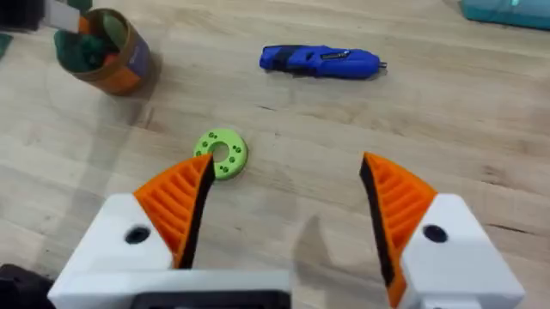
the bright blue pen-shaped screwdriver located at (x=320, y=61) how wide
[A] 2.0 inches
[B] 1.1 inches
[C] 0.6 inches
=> A
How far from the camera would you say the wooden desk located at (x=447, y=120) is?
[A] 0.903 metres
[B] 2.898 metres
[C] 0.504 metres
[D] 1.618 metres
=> C
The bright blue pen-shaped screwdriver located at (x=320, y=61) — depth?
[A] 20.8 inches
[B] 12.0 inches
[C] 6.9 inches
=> A
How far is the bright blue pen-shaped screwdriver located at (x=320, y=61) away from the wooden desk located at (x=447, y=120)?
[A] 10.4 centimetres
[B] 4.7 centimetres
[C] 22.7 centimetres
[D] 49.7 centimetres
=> C
